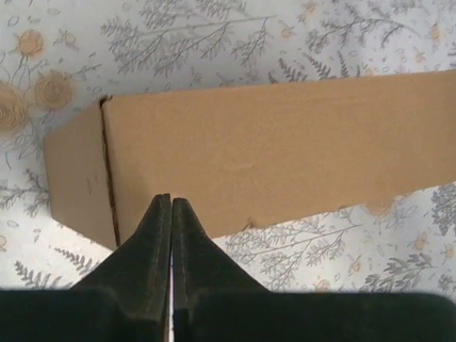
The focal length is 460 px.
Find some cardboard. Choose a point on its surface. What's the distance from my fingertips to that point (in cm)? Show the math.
Where the fingertips would meet: pixel (174, 205), depth ≈ 14.9 cm
Cardboard: pixel (277, 152), depth ≈ 19.9 cm
Forward = object depth - fingertip depth = 19.9 - 14.9 = 5.0 cm
Right of the fingertips ≈ 4.4 cm
Down from the fingertips ≈ -1.6 cm
Total distance = √(forward² + right² + down²) = √(5.0² + 4.4² + (-1.6)²) = 6.8 cm
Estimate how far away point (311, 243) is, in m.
0.43
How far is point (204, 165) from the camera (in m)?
0.18
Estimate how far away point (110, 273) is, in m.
0.09
